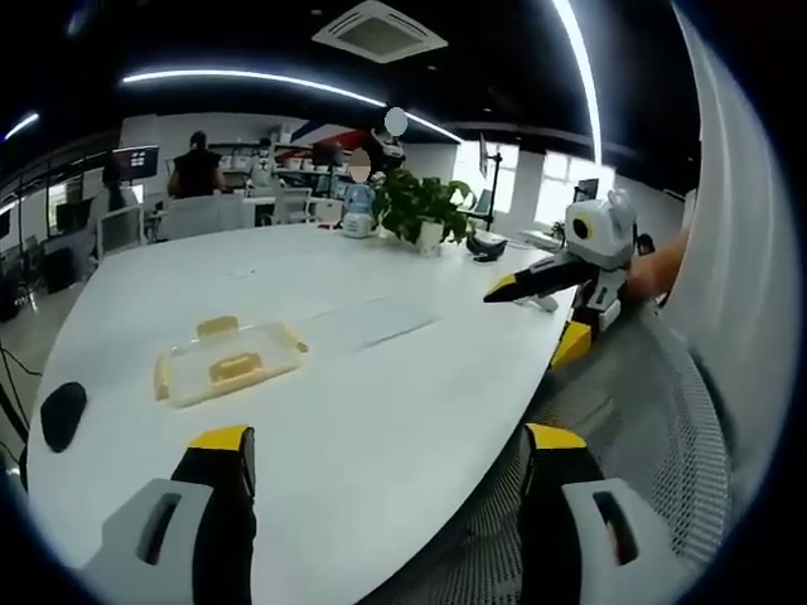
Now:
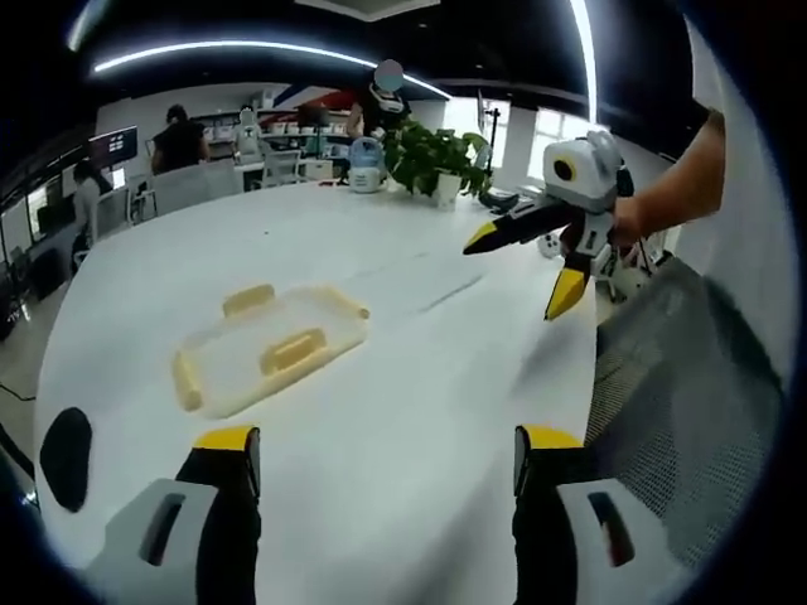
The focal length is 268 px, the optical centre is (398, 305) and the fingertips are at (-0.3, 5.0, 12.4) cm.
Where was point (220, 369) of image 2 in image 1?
[186, 374]
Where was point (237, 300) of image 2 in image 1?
[207, 325]
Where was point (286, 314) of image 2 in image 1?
[241, 340]
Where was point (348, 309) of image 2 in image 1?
[290, 342]
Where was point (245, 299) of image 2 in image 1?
[213, 325]
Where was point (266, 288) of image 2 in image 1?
[231, 318]
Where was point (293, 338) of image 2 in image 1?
[235, 357]
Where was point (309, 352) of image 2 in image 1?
[248, 370]
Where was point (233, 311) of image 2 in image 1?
[205, 333]
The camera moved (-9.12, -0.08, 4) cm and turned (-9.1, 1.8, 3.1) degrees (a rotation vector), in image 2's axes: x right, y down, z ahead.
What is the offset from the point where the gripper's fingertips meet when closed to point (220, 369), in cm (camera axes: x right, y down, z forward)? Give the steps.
Match in image 1: (186, 374)
Lens distortion: too large to triangulate
Depth by eye ≈ 19.5 cm
Right of the camera ≈ -15.8 cm
Down from the camera ≈ 5.7 cm
Offset = (right, down, depth) − fingertips = (-15.8, 5.7, 19.5) − (-0.3, 5.0, 12.4) = (-15.5, 0.7, 7.1) cm
Between the fingers? no
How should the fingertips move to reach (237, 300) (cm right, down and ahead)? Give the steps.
Match in image 1: (207, 325)
Lens distortion: too large to triangulate
Depth by eye ≈ 23.3 cm
Right of the camera ≈ -16.1 cm
Down from the camera ≈ -0.5 cm
Offset = (right, down, depth) − fingertips = (-16.1, -0.5, 23.3) − (-0.3, 5.0, 12.4) = (-15.8, -5.5, 10.9) cm
Between the fingers? no
